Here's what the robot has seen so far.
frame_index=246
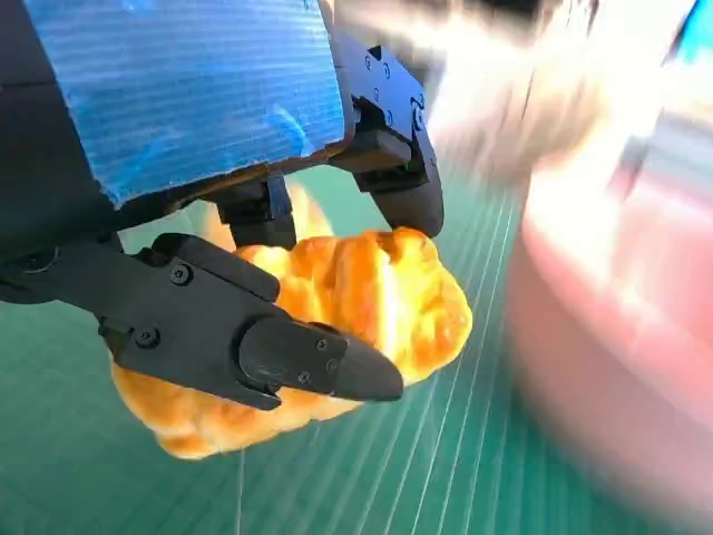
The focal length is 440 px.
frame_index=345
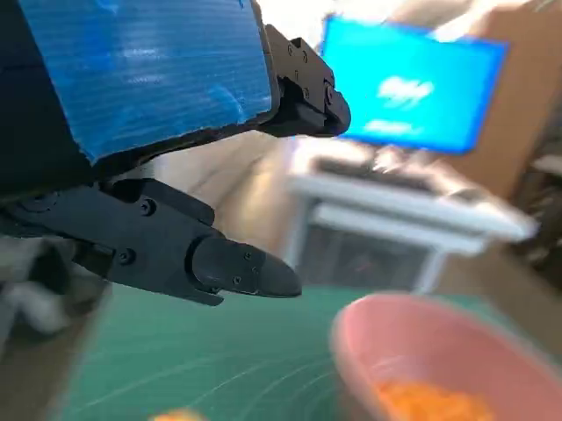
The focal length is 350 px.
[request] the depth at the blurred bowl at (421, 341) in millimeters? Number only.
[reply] 340
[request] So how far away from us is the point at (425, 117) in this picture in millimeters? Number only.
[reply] 922
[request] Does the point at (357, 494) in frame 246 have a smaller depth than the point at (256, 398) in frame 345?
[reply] yes
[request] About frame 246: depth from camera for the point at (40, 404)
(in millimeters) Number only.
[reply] 162
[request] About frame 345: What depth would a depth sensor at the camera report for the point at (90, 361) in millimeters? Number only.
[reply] 312
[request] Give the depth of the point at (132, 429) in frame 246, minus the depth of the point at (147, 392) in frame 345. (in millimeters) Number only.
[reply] -133
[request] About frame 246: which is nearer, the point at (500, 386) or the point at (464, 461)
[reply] point at (464, 461)
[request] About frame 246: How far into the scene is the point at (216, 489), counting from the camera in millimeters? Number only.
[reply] 154
